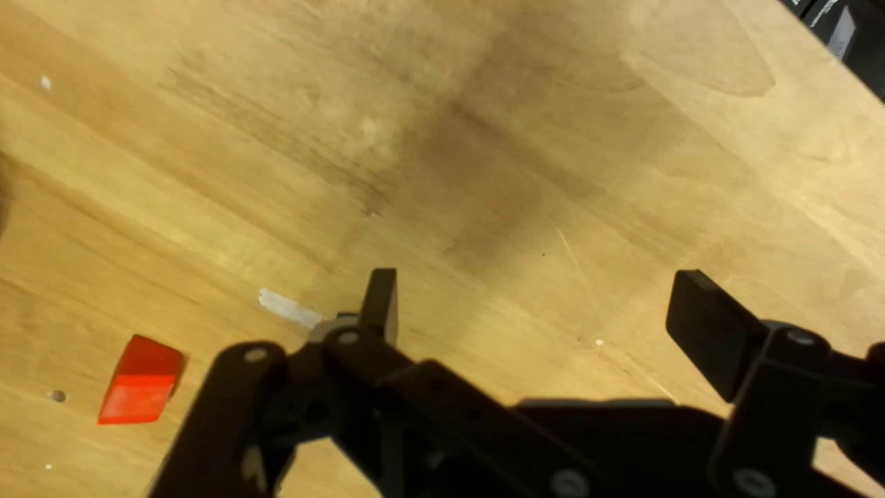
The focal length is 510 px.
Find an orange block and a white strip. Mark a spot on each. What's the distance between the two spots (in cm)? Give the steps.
Orange block: pixel (148, 367), depth ~ 30.1 cm
White strip: pixel (278, 303), depth ~ 31.6 cm
Gap in the image plane ~ 8.0 cm
Depth gap = 31.6 - 30.1 = 1.5 cm
Distance = sqrt(gap in the image plane**2 + depth gap**2) = sqrt(8.0**2 + 1.5**2) = 8.1 cm
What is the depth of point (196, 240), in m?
0.297
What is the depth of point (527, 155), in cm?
29.2
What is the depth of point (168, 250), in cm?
29.8
